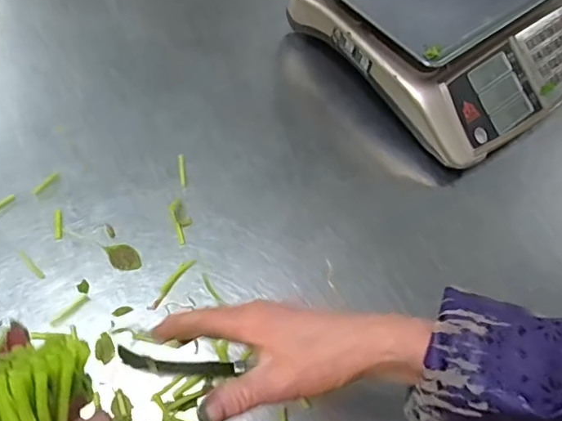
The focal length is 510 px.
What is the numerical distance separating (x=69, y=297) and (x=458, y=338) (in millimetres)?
404

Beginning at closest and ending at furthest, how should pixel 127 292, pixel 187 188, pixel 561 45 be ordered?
pixel 127 292
pixel 187 188
pixel 561 45

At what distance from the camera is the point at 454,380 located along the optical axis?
0.971 feet

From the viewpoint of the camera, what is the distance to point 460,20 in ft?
2.04

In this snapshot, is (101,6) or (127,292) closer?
(127,292)

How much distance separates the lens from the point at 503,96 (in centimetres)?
64.4

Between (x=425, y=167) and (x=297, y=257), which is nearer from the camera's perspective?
(x=297, y=257)

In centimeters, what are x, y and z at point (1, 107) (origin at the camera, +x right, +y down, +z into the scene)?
(-36.3, -13.3, 63.5)

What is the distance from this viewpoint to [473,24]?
616mm

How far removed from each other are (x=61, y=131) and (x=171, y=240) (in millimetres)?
214

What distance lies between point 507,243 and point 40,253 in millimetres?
543

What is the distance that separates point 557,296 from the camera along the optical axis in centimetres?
61.0

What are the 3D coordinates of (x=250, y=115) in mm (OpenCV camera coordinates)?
(-41, -124, 654)

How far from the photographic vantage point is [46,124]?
632 millimetres

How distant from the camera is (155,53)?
2.282 feet

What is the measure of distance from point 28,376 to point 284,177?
0.42 m

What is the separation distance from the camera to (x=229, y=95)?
66.5cm

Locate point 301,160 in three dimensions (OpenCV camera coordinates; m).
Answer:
(0.025, -0.063, 0.627)

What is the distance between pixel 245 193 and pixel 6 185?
285mm

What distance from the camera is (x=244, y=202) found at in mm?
601

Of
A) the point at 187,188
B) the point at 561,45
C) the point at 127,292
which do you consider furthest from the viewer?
the point at 561,45

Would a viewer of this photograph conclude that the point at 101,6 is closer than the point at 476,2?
No

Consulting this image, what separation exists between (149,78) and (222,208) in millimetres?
225
